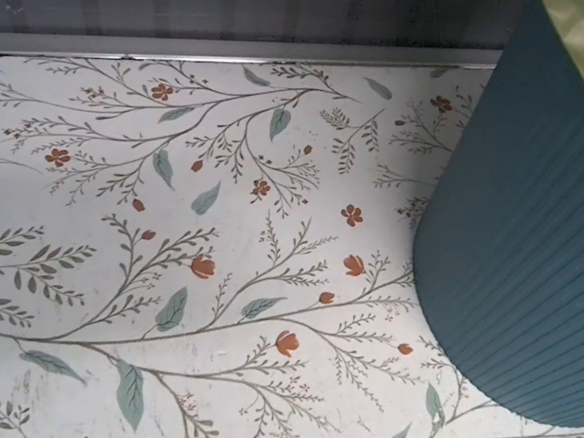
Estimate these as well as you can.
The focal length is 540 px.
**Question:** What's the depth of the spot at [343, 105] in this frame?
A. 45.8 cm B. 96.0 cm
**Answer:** A

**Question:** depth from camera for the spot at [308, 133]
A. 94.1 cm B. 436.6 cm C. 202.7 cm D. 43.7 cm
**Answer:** D

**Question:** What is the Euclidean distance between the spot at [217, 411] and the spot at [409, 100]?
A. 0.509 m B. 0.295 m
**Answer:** B

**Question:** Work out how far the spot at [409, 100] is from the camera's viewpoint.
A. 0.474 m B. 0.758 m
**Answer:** A

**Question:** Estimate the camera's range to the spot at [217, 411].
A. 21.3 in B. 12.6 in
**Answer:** B

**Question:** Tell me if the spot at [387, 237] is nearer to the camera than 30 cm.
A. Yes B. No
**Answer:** B

